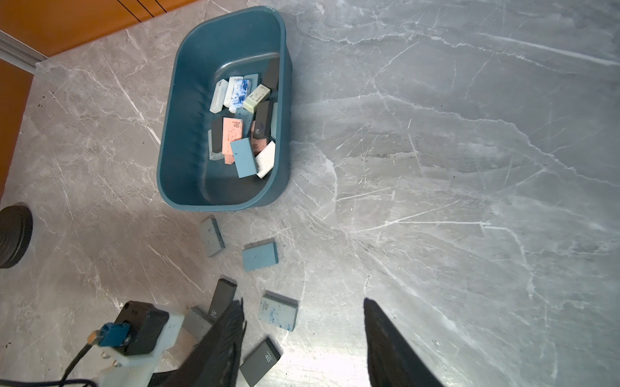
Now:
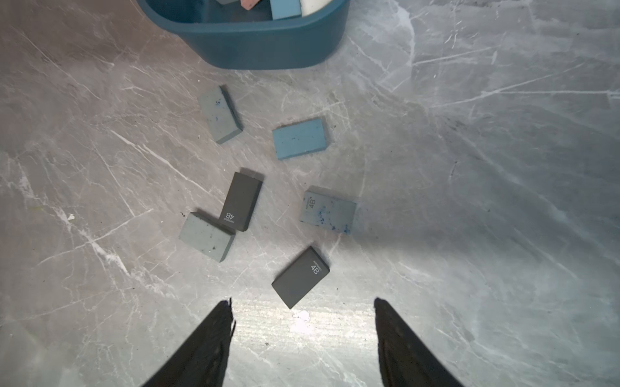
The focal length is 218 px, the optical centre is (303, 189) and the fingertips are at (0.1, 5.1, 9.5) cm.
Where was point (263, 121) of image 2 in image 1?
[239, 241]
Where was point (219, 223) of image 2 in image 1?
[207, 317]
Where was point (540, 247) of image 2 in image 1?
[436, 350]
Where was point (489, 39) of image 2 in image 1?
[389, 181]
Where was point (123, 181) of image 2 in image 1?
[153, 281]
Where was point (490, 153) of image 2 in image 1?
[394, 270]
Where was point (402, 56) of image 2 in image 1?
[329, 194]
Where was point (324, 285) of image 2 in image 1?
[276, 370]
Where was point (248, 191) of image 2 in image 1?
[226, 294]
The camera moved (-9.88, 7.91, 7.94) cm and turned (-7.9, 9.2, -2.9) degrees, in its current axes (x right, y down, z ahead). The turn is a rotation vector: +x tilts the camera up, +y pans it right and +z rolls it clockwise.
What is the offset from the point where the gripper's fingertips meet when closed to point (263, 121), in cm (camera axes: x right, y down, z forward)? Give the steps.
Match in image 1: (239, 241)
Lens distortion: small, but non-square pixels can throw off triangulation
Estimated depth ~ 20.3 cm
Right of the camera ~ -3.7 cm
Down from the camera ~ -5.9 cm
From the fingertips = (right, down, depth) - fingertips = (-3.7, -5.9, 20.3) - (0.1, 5.1, 9.5) = (-3.8, -11.0, 10.8) cm
If I closed now, would that point be between the fingertips? no
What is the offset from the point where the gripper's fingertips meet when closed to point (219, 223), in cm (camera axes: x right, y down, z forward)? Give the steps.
Match in image 1: (207, 317)
Lens distortion: small, but non-square pixels can throw off triangulation
Estimated depth ~ 20.1 cm
Right of the camera = (x - centre x) * depth / focal length = (219 - 303) * 20.1 / 218 = -7.7 cm
Down from the camera = (y - centre y) * depth / focal length = (223 - 189) * 20.1 / 218 = 3.1 cm
From the fingertips = (right, down, depth) - fingertips = (-7.7, 3.1, 20.1) - (0.1, 5.1, 9.5) = (-7.8, -2.0, 10.6) cm
If I closed now, would that point be between the fingertips? no
